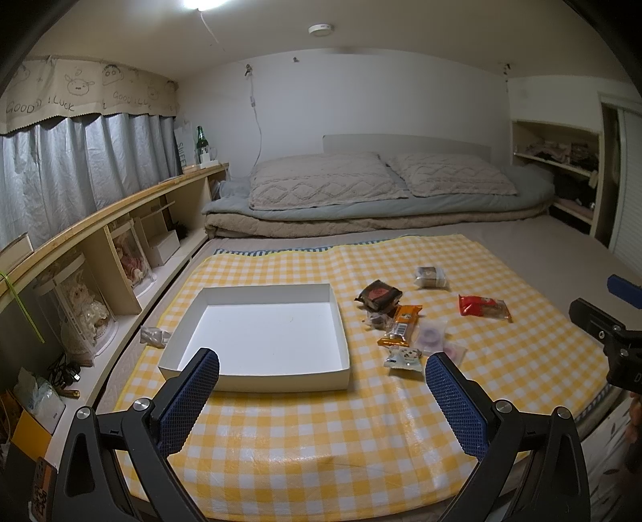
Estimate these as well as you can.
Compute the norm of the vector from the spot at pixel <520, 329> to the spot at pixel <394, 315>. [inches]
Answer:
12.0 inches.
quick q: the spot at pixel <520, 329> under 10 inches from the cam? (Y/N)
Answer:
N.
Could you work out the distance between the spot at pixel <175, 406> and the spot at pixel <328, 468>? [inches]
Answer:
10.3 inches.
